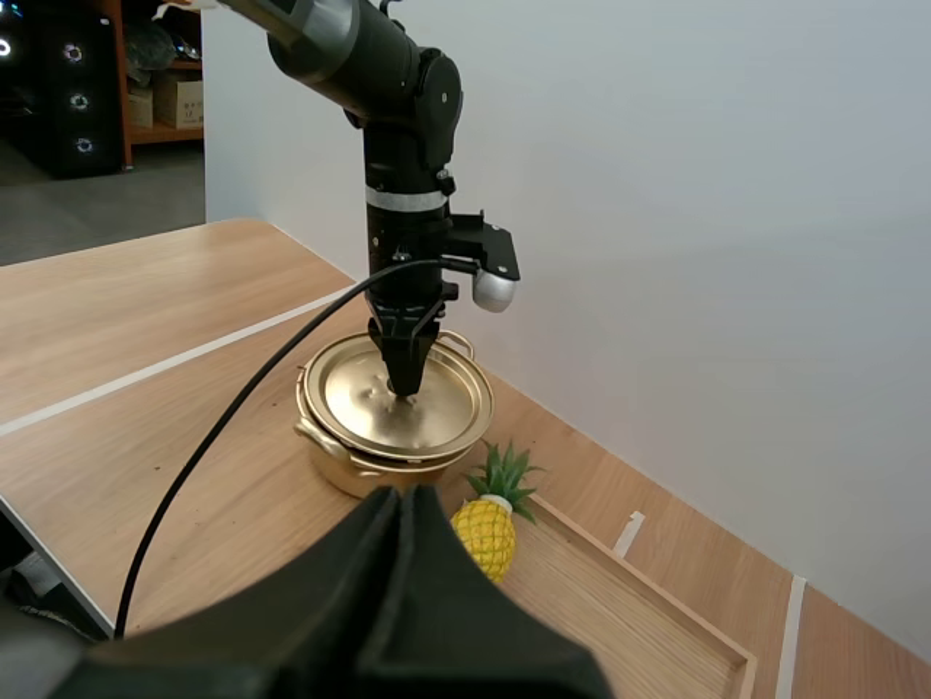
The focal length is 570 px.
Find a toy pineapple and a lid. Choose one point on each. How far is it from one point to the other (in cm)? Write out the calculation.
Toy pineapple: at (483, 524), depth ≈ 42.5 cm
Lid: at (431, 423), depth ≈ 48.6 cm
Gap in the image plane ≈ 8.2 cm
Depth gap = 48.6 − 42.5 = 6.1 cm
Total distance = √(gap in the image plane² + depth gap²) = √(8.2² + 6.1²) = 10.2 cm
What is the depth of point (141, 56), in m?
2.070
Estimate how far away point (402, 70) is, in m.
0.335
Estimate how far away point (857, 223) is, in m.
0.438
